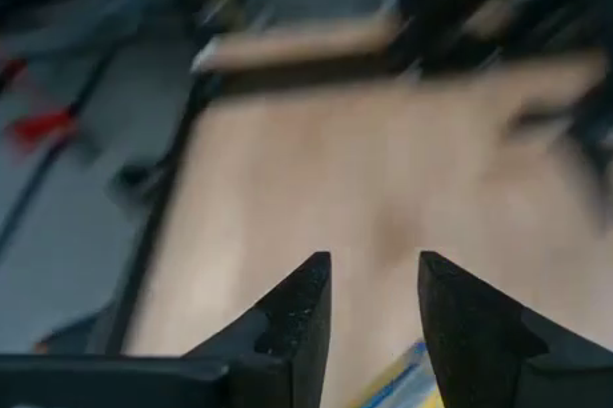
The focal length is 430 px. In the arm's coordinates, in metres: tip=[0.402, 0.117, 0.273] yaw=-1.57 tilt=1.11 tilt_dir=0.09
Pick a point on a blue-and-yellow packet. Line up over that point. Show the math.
Blue-and-yellow packet: at (389, 388)
Where the gripper would land: below the image
Offset right in the image ≈ -0.015 m
Offset up in the image ≈ 0.061 m
Image right, in the arm's axes = (cos(yaw), sin(yaw)) = (cos(-1.57), sin(-1.57)) = (0.001, -1.000)
Image up, in the arm's axes = (-sin(yaw), cos(yaw)) = (1.000, 0.001)
Move = offset right * image right + offset up * image up = -0.015 * (0.001, -1.000) + 0.061 * (1.000, 0.001) = (0.061, 0.015) m
Goal = tip + move = (0.402, 0.117) + (0.061, 0.015) = (0.463, 0.132) m
Distance to move = sqrt(0.061^2 + 0.015^2) = 0.063 m
Lined up before the move (within 0.02 m)? 0.063 >= 0.02, so no
